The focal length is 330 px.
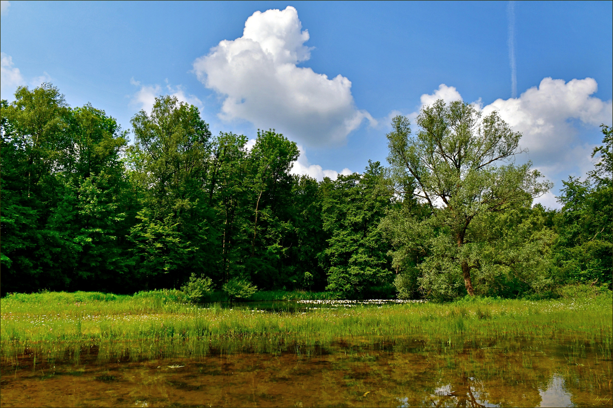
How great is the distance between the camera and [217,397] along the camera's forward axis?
6336 mm

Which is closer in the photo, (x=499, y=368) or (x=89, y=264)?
(x=499, y=368)

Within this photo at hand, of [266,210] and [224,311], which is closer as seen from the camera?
[224,311]

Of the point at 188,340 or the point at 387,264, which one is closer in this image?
the point at 188,340

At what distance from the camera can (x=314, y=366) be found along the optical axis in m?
8.66

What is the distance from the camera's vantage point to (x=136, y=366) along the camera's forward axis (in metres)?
8.36

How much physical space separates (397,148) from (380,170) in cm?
1441

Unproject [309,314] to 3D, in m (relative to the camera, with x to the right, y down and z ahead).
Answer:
(0.15, 5.99, 17.73)

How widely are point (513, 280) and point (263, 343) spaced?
22294mm

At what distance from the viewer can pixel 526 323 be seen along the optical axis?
46.2 ft

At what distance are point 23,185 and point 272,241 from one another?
24.0 metres

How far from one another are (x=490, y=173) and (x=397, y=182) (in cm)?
709

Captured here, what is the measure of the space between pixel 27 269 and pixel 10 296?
7.63 m

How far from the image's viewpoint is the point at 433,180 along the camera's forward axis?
2538 cm

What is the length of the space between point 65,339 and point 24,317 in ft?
10.1

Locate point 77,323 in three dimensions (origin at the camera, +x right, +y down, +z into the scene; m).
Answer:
(-8.64, 4.52, 12.34)

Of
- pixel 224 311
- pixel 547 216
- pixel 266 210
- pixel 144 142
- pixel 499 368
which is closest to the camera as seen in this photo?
pixel 499 368

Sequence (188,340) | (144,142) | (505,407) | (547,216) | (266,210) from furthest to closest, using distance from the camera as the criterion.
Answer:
(547,216), (266,210), (144,142), (188,340), (505,407)

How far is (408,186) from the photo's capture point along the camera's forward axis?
2850 cm

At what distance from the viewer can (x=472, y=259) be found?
76.7 feet

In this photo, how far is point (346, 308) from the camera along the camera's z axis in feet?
72.0

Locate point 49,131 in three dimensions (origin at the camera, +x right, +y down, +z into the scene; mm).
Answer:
(-20549, -5791, 26109)

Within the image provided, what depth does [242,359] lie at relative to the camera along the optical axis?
9.30 m
